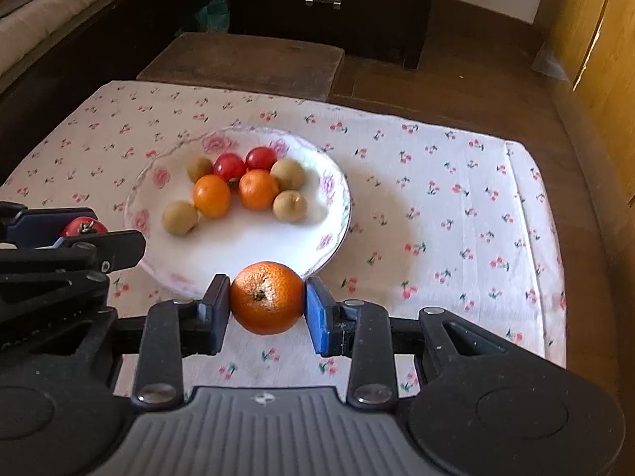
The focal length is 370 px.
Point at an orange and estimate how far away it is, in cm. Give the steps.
Location: (267, 293)
Opposite edges: (267, 261), (267, 334)
Apparent size = 334 − 261 = 73 px
Real size ≈ 2.9 cm
Distance from the camera = focal length × real size ÷ apparent size = 370 × 2.9 ÷ 73 = 14.7 cm
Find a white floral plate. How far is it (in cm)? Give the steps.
Location: (182, 265)
Opposite edges: (130, 228), (348, 186)
Apparent size = √((348 − 130)² + (228 − 186)²) = 222 px
Real size ≈ 18.3 cm
Distance from the camera = focal length × real size ÷ apparent size = 370 × 18.3 ÷ 222 = 30.5 cm
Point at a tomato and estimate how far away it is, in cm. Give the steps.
Location: (261, 158)
Opposite edges: (246, 157), (276, 159)
Apparent size = √((276 − 246)² + (159 − 157)²) = 30 px
Real size ≈ 2.8 cm
Distance from the camera = focal length × real size ÷ apparent size = 370 × 2.8 ÷ 30 = 34.5 cm
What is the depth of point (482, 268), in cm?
27.4
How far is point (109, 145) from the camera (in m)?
0.402
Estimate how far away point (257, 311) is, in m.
0.134
